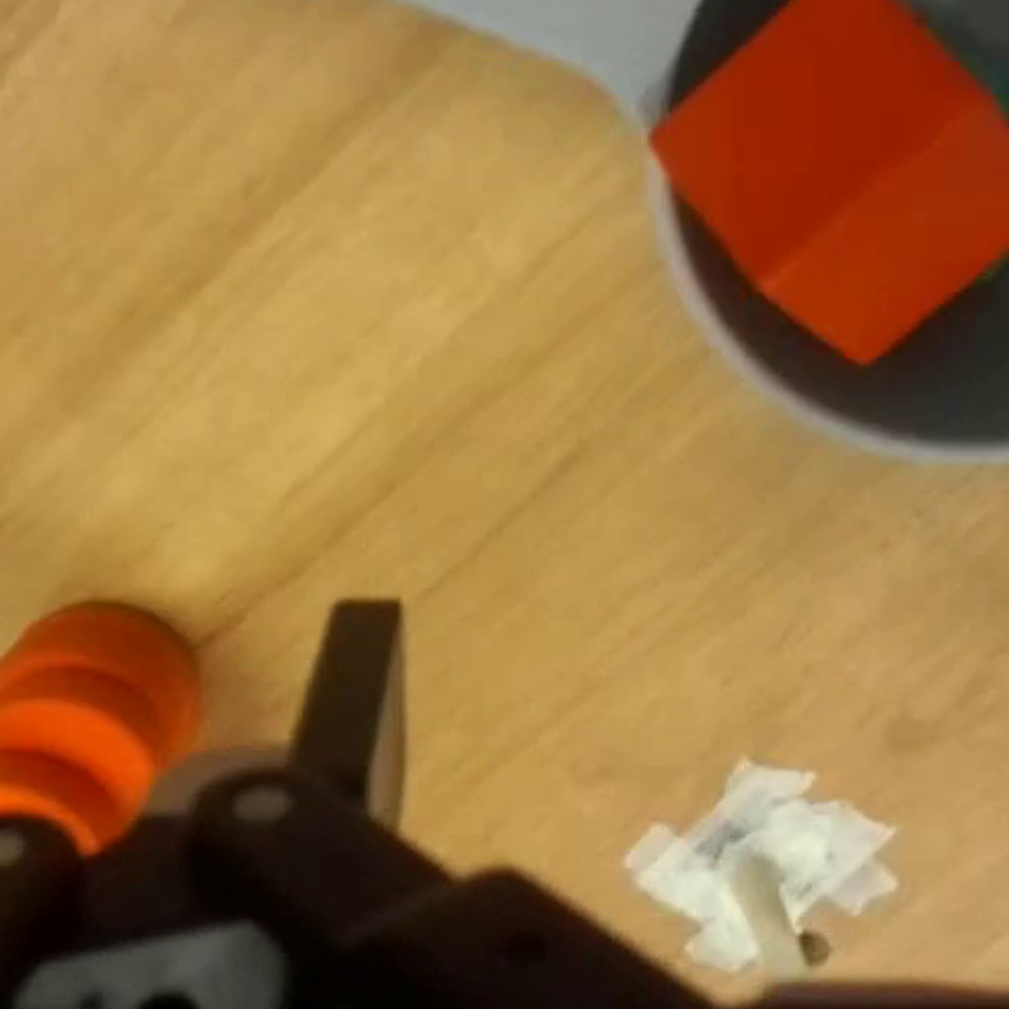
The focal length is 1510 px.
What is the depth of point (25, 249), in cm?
25.9
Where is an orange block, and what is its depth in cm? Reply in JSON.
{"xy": [839, 151], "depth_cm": 17.1}
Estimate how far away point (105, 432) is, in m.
0.272
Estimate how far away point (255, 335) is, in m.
0.263
